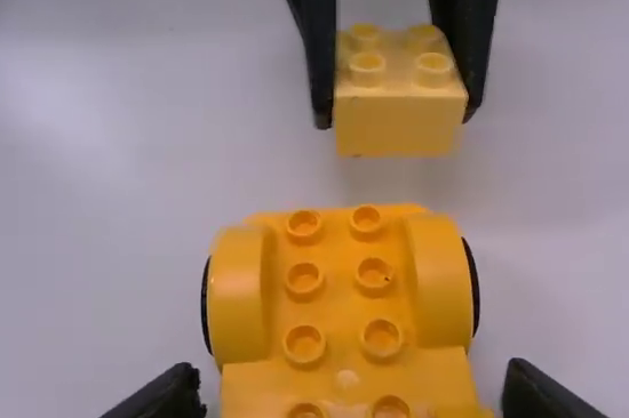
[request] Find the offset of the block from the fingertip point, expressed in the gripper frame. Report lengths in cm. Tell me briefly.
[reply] Go 1.2 centimetres to the right, 4.8 centimetres up and 4.0 centimetres forward.
